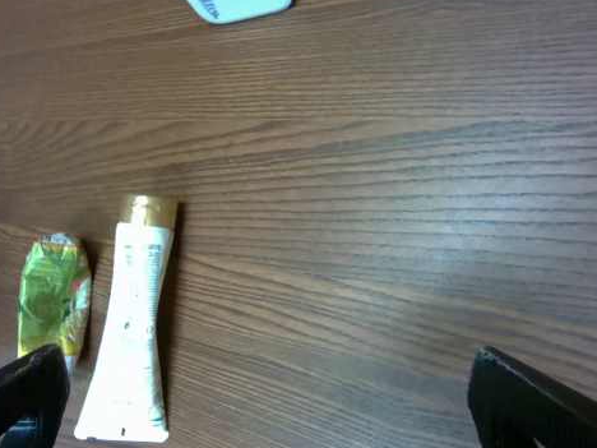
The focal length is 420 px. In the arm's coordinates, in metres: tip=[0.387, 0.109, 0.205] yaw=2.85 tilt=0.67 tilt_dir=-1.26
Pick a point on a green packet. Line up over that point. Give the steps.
Green packet: pixel (56, 276)
Going straight down, the gripper lands at: (394, 297)
Error right in the picture ≈ -0.291 m
Error up in the picture ≈ 0.010 m
Picture right, in the arm's axes = (cos(yaw), sin(yaw)) = (cos(2.85), sin(2.85)) = (-0.958, 0.287)
Picture up, in the arm's axes = (-sin(yaw), cos(yaw)) = (-0.287, -0.958)
Move = error right × picture right + error up × picture up = -0.291 × (-0.958, 0.287) + 0.010 × (-0.287, -0.958) = (0.276, -0.093) m
Target = tip + move = (0.387, 0.109) + (0.276, -0.093) = (0.663, 0.016) m
Distance to move = √(0.276² + (-0.093)²) = 0.291 m
Already lined up (within 0.02 m)? 0.291 ≥ 0.02, so no
